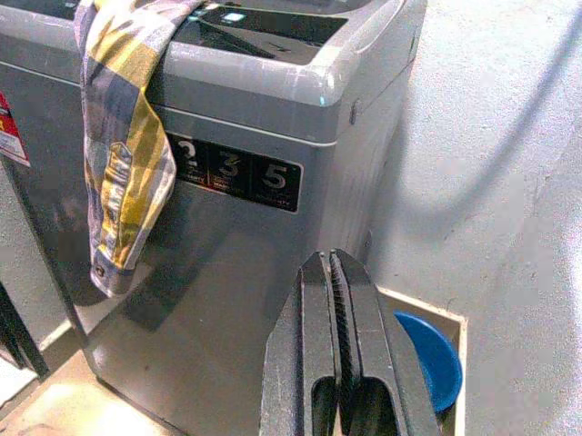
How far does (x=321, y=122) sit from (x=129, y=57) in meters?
0.166

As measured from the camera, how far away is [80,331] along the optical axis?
64.8 cm

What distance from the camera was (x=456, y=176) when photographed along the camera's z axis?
764 mm

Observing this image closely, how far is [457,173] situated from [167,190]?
63.0 cm

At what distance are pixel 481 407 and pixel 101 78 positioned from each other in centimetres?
81.4

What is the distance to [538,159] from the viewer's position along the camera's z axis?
69.3 cm

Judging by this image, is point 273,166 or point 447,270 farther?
point 447,270

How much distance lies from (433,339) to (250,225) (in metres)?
0.696

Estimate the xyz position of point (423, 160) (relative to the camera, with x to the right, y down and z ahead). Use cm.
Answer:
(28.0, -11.1, 77.6)

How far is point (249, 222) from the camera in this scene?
31.9cm

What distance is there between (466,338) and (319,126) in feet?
2.682

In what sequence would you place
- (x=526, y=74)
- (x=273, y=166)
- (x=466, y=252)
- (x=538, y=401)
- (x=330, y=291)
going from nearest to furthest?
(x=330, y=291), (x=273, y=166), (x=538, y=401), (x=526, y=74), (x=466, y=252)

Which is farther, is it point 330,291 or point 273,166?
point 273,166

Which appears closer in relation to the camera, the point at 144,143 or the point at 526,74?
the point at 144,143

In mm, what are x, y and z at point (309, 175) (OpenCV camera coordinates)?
(14, -28, 282)

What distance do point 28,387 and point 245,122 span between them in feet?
2.785

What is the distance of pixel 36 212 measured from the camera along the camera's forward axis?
1.547ft

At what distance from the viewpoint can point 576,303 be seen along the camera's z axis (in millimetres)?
467

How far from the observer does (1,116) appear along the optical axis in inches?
15.97

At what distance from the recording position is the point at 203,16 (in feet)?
1.073

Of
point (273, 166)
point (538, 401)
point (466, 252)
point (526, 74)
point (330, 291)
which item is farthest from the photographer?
point (466, 252)

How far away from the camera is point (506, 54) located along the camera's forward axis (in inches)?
25.60

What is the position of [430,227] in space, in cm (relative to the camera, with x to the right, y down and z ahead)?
(31.5, 3.4, 82.7)
